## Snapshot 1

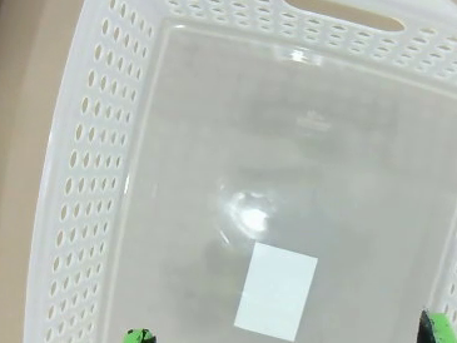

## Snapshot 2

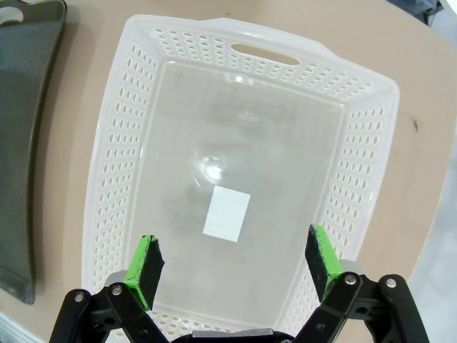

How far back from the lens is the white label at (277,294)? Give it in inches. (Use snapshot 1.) I'd estimate 9.7 inches.
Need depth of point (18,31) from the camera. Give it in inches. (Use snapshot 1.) Roughly 10.5 inches from the viewpoint.
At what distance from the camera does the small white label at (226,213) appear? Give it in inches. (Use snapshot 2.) Close to 10.0 inches.
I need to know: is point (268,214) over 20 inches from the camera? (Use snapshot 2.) No.
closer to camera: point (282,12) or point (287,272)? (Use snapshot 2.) It's point (282,12).
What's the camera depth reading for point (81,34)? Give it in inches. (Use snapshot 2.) It's 9.1 inches away.
